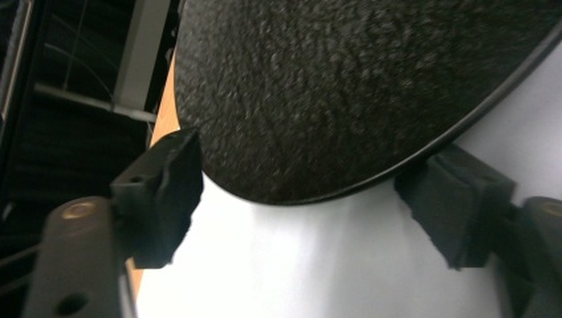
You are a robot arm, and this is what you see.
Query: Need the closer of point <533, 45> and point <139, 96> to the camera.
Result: point <533, 45>
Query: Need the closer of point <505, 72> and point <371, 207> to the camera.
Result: point <505, 72>
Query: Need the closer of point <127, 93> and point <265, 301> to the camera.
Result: point <265, 301>
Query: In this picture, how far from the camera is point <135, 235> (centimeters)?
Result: 7.8
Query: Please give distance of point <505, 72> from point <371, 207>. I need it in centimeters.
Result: 6.1
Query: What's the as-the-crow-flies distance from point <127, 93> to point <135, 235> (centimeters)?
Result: 148.3
